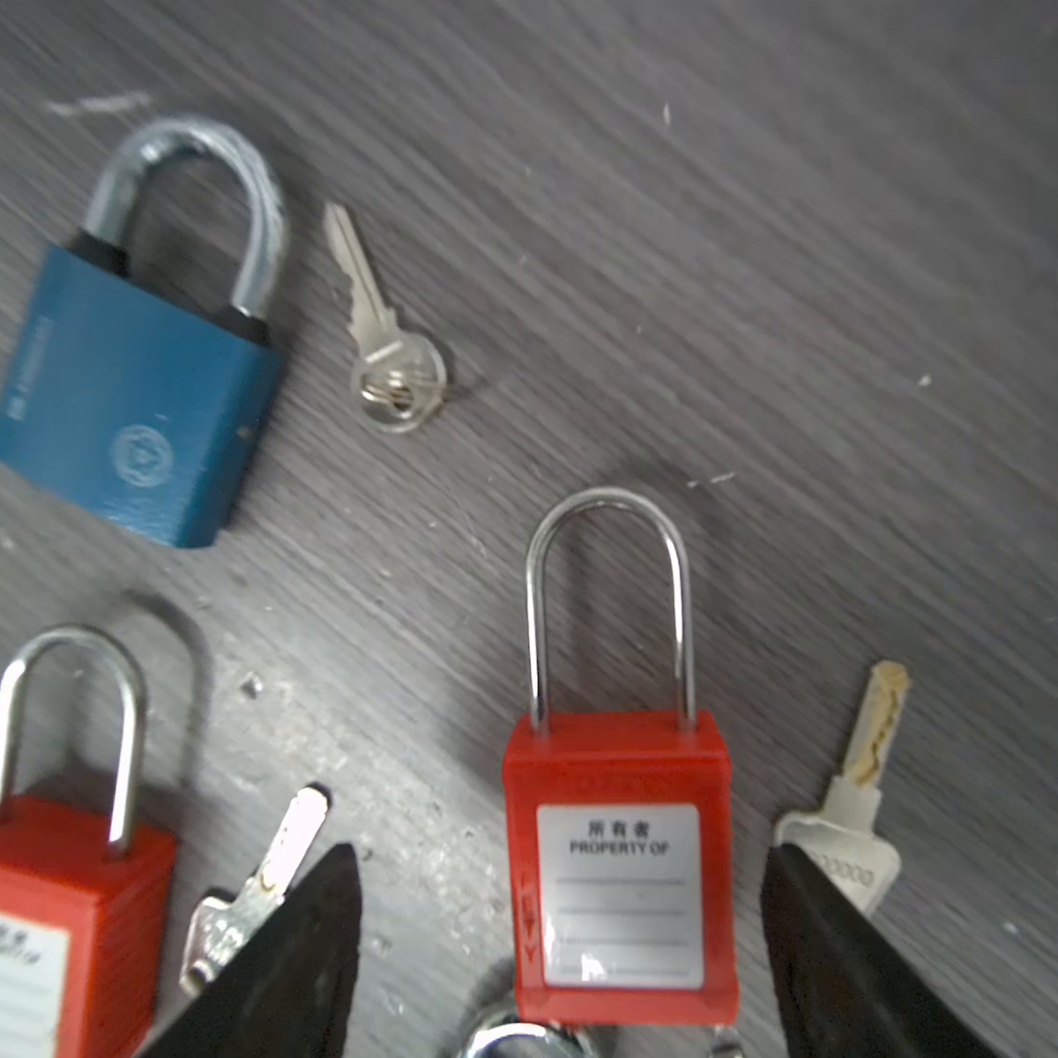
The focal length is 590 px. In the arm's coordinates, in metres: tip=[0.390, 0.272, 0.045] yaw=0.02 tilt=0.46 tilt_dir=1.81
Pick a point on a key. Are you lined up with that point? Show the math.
Key: at (830, 831)
Where the gripper would land: (565, 841)
Error right in the image ≈ 0.051 m
Error up in the image ≈ -0.006 m
Image right, in the arm's axes = (cos(yaw), sin(yaw)) = (cos(0.02), sin(0.02)) = (1.000, 0.020)
Image up, in the arm's axes = (-sin(yaw), cos(yaw)) = (-0.020, 1.000)
Move = error right × image right + error up × image up = 0.051 × (1.000, 0.020) + (-0.006) × (-0.020, 1.000) = (0.051, -0.005) m
Target = tip + move = (0.390, 0.272) + (0.051, -0.005) = (0.441, 0.267) m
Length of the move = √(0.051² + (-0.005)²) = 0.051 m
Lined up (within 0.02 m)? 0.051 ≥ 0.02, so no
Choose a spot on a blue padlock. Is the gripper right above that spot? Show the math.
Blue padlock: at (137, 391)
Where the gripper would land: (565, 841)
Error right in the image ≈ -0.077 m
Error up in the image ≈ 0.074 m
Image right, in the arm's axes = (cos(yaw), sin(yaw)) = (cos(0.02), sin(0.02)) = (1.000, 0.020)
Image up, in the arm's axes = (-sin(yaw), cos(yaw)) = (-0.020, 1.000)
Move = error right × image right + error up × image up = -0.077 × (1.000, 0.020) + 0.074 × (-0.020, 1.000) = (-0.078, 0.072) m
Target = tip + move = (0.390, 0.272) + (-0.078, 0.072) = (0.312, 0.344) m
Length of the move = √((-0.078)² + 0.072²) = 0.106 m
Lined up (within 0.02 m)? 0.106 ≥ 0.02, so no
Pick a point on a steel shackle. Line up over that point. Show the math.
Steel shackle: at (596, 497)
Where the gripper would land: (565, 841)
Error right in the image ≈ 0.005 m
Error up in the image ≈ 0.056 m
Image right, in the arm's axes = (cos(yaw), sin(yaw)) = (cos(0.02), sin(0.02)) = (1.000, 0.020)
Image up, in the arm's axes = (-sin(yaw), cos(yaw)) = (-0.020, 1.000)
Move = error right × image right + error up × image up = 0.005 × (1.000, 0.020) + 0.056 × (-0.020, 1.000) = (0.004, 0.056) m
Target = tip + move = (0.390, 0.272) + (0.004, 0.056) = (0.394, 0.328) m
Length of the move = √(0.004² + 0.056²) = 0.056 m
Lined up before the move (within 0.02 m)? 0.056 ≥ 0.02, so no
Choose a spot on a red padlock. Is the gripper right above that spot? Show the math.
Red padlock: at (37, 901)
Where the gripper would land: (565, 841)
Error right in the image ≈ -0.097 m
Error up in the image ≈ -0.014 m
Image right, in the arm's axes = (cos(yaw), sin(yaw)) = (cos(0.02), sin(0.02)) = (1.000, 0.020)
Image up, in the arm's axes = (-sin(yaw), cos(yaw)) = (-0.020, 1.000)
Move = error right × image right + error up × image up = -0.097 × (1.000, 0.020) + (-0.014) × (-0.020, 1.000) = (-0.097, -0.016) m
Target = tip + move = (0.390, 0.272) + (-0.097, -0.016) = (0.293, 0.256) m
Length of the move = √((-0.097)² + (-0.016)²) = 0.098 m
Lined up (within 0.02 m)? 0.098 ≥ 0.02, so no
